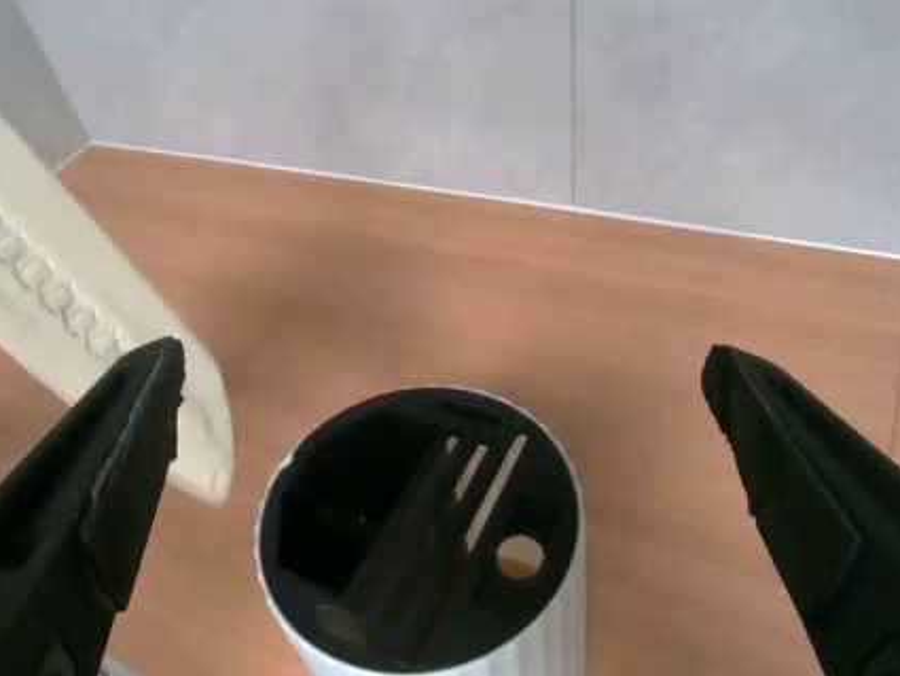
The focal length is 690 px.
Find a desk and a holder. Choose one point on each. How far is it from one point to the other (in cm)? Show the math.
Desk: pixel (676, 276), depth ~ 67.3 cm
Holder: pixel (433, 657), depth ~ 27.5 cm
Difference across the image ~ 33.6 cm
Depth difference = 67.3 - 27.5 = 39.8 cm
Total distance = sqrt(difference across the image**2 + depth difference**2) = sqrt(33.6**2 + 39.8**2) = 52.1 cm
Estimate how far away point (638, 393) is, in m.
0.600
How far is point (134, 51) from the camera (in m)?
0.896
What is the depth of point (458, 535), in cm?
31.1
